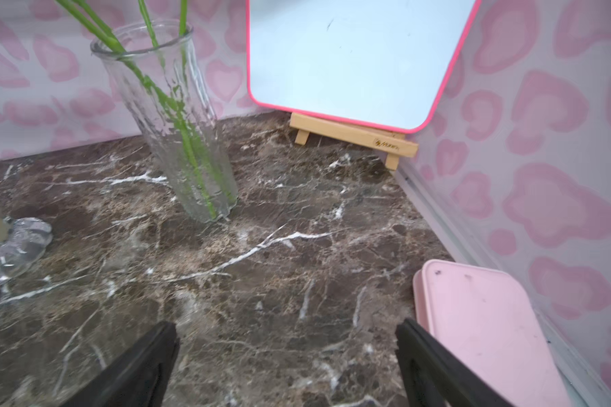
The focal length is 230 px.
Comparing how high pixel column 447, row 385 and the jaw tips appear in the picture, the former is lower.
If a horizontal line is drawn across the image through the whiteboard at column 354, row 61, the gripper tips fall below it.
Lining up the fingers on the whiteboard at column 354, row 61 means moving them 4 inches right and 4 inches up.
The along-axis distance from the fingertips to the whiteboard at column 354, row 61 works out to 12 inches.
